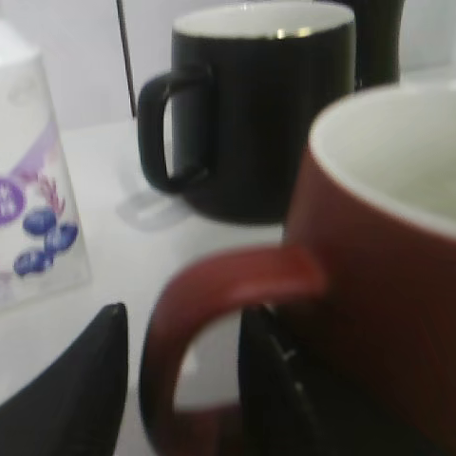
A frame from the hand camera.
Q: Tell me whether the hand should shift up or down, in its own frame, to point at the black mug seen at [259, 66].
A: up
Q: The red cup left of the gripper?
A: nope
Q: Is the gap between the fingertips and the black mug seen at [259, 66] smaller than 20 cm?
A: yep
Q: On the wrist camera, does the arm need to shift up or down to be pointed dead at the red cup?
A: up
